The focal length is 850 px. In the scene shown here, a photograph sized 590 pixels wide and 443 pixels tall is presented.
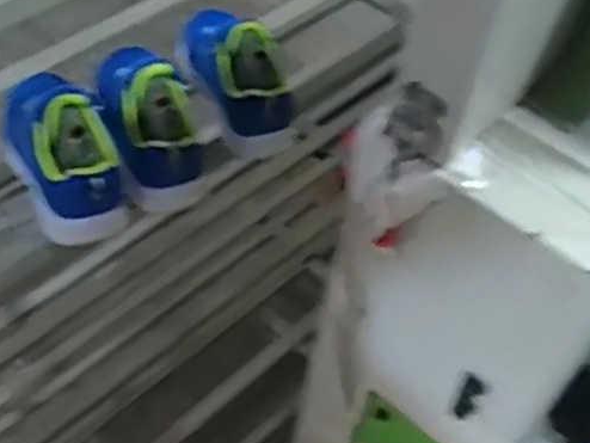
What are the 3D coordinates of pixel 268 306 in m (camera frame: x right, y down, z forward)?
(-0.044, 0.137, 1.391)

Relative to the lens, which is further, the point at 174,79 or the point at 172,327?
the point at 172,327

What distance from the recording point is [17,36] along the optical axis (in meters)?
0.727

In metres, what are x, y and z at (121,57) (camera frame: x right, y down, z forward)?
(-0.145, -0.136, 0.694)

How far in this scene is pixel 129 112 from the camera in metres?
0.625

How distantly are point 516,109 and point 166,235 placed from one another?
70.5cm

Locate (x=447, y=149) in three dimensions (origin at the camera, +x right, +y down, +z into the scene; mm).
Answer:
(76, -36, 425)

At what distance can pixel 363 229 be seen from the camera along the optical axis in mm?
471

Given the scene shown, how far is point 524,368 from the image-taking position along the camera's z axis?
1.630ft

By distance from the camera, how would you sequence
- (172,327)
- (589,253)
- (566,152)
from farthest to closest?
(172,327) > (566,152) > (589,253)

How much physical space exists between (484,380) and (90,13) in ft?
1.606

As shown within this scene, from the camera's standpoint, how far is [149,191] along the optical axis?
25.14 inches

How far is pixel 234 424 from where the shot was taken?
53.14 inches

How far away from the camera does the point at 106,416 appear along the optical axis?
133.0 centimetres

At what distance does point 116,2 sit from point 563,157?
48.9 centimetres

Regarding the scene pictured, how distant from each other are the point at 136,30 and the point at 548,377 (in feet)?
1.699

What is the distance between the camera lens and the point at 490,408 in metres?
0.517

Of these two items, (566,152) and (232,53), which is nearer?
(566,152)

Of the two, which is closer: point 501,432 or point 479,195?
point 479,195

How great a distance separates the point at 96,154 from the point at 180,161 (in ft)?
0.202

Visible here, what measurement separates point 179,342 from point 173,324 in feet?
0.136

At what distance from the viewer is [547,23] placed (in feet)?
1.448

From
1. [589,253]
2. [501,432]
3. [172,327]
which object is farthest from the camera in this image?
[172,327]
